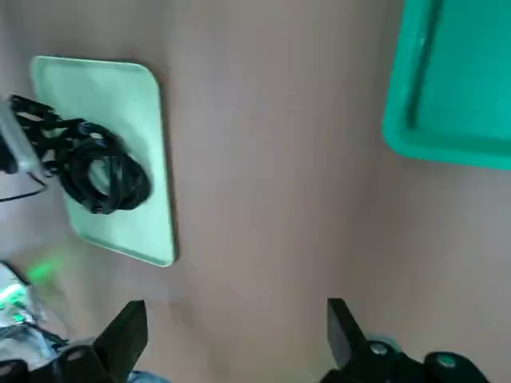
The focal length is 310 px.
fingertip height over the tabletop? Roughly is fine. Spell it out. Thirty centimetres
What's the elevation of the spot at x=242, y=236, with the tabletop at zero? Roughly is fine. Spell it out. Zero centimetres
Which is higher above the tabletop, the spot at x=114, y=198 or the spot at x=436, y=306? The spot at x=114, y=198
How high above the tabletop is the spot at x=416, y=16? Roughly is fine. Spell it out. Three centimetres
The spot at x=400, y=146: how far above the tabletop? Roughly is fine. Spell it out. Three centimetres
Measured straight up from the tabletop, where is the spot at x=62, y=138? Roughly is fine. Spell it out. Five centimetres
